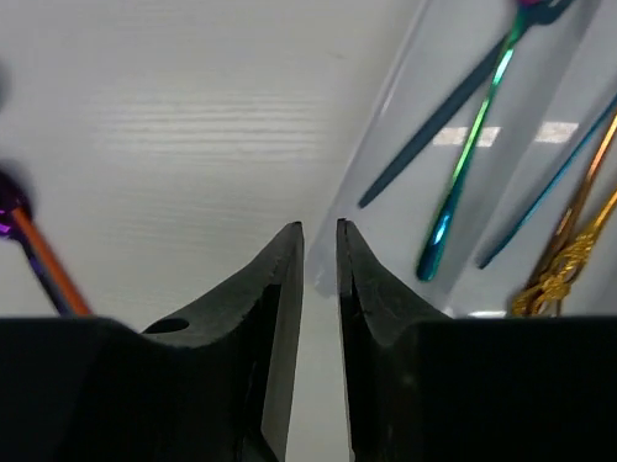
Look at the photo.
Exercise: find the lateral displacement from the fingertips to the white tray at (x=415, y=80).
right: 4.7 centimeters
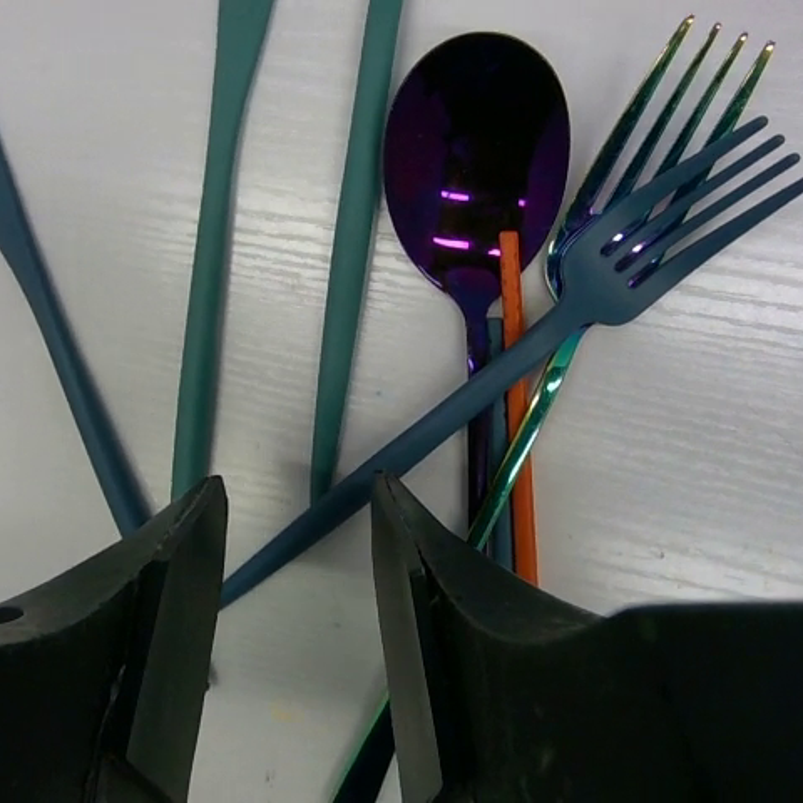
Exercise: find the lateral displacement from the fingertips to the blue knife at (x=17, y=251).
left: 7.7 centimeters
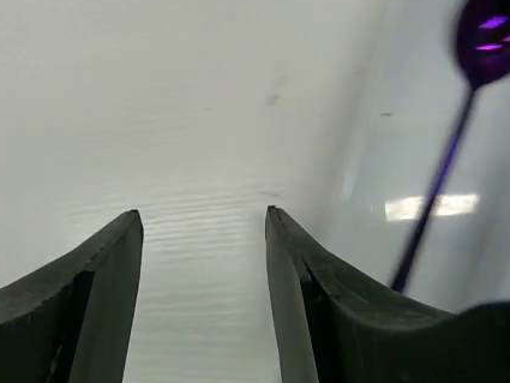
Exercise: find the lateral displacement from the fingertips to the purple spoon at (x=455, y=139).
right: 12.1 centimeters
